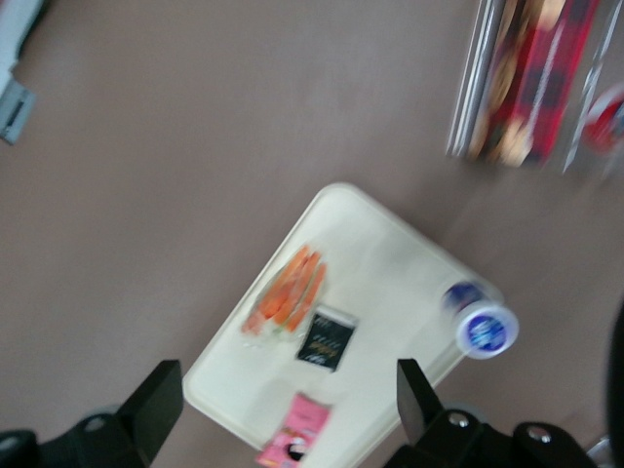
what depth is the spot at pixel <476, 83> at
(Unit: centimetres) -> 40.0 cm
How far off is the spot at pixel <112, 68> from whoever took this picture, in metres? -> 0.438 m
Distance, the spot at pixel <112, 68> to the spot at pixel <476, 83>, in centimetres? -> 41.4 cm
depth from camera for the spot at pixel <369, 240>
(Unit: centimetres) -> 45.3 cm
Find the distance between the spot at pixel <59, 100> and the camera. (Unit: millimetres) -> 454 mm
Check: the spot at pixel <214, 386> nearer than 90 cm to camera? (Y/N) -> Y
